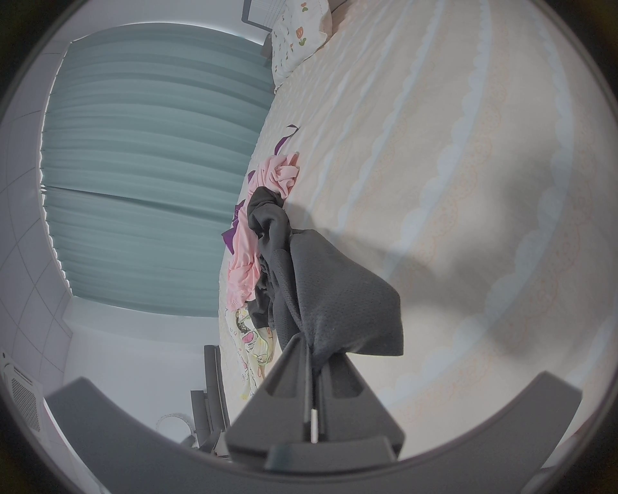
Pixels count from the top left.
### Depth ordering question: point (214, 132) in front of point (284, 277) relative to the camera?
(A) Yes
(B) No
B

### Which is at a greater distance from the camera, point (252, 356) or point (440, 170)?
(A) point (252, 356)
(B) point (440, 170)
A

### Which is farther from the spot the photo was taken from, point (403, 269) or point (183, 254)?
(A) point (183, 254)
(B) point (403, 269)
A

### what depth is point (268, 291) at
(A) 185 mm
(B) 123 mm
(C) 280 mm
(D) 81 mm
C

### Estimate the distance that separates point (252, 356) and point (440, 170).
(A) 1652 mm
(B) 3279 mm
(C) 832 mm
(D) 419 mm
D

### How far is point (214, 132) to point (403, 269)?
(A) 597 mm
(B) 1595 mm
(C) 976 mm
B

